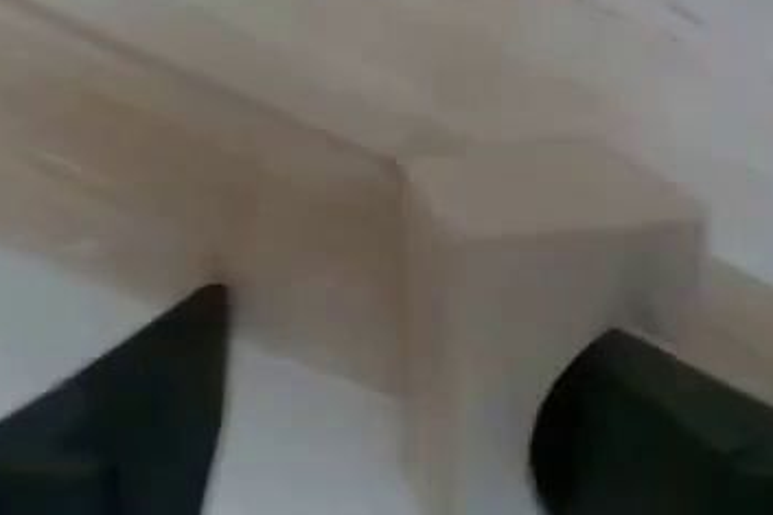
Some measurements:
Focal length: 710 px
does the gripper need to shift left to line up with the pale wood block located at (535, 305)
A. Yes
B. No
B.
